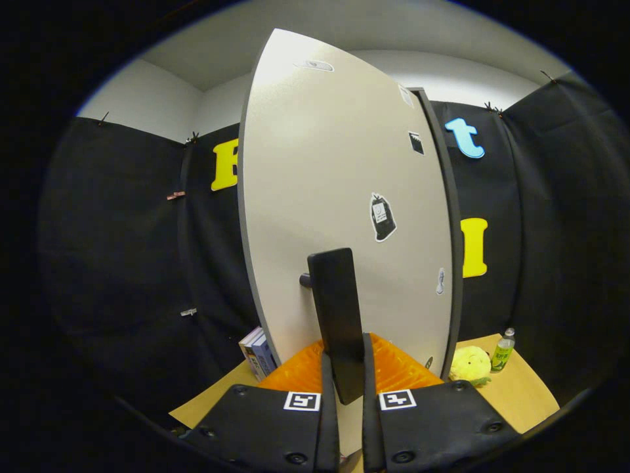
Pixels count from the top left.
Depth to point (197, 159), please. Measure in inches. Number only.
39.9
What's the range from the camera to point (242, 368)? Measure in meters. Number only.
0.721
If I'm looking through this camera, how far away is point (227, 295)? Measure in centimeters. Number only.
92.8
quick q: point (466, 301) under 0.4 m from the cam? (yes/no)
No.
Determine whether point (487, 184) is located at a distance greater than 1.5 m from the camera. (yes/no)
No.
